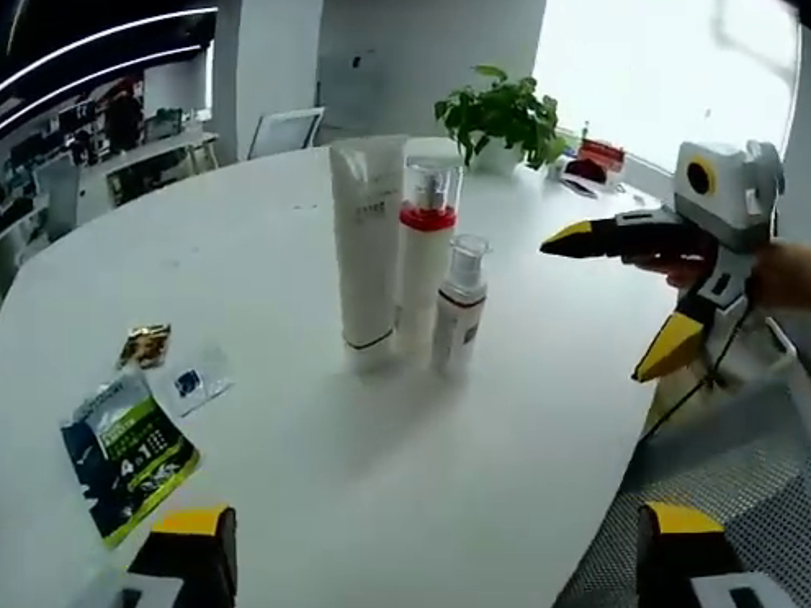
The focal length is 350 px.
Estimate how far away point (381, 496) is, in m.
0.216
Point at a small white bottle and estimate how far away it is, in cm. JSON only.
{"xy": [463, 291], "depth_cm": 23.6}
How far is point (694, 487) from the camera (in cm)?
19.2
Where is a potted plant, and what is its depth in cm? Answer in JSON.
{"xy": [499, 123], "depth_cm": 76.4}
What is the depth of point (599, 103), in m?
1.664
